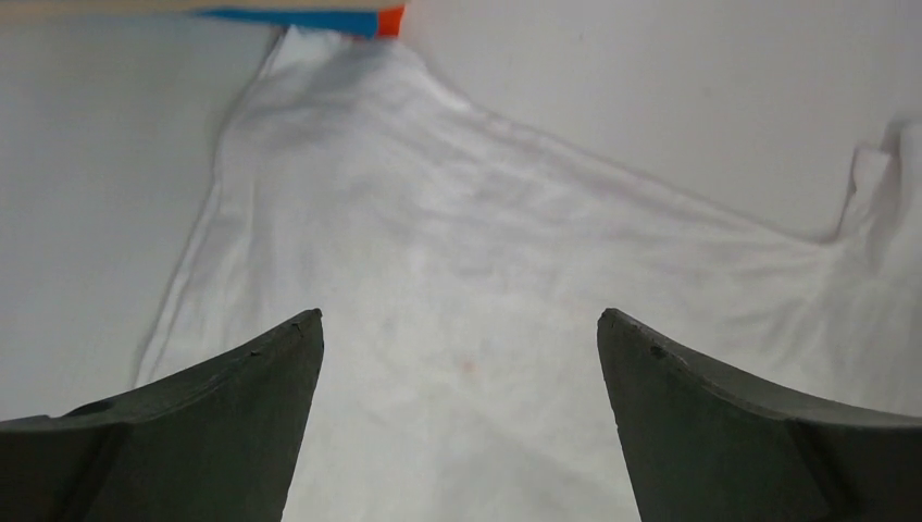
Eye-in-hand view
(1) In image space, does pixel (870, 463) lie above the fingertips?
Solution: no
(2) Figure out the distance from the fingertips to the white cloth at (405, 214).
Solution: approximately 15.4 centimetres
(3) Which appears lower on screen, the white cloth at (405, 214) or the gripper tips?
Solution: the gripper tips
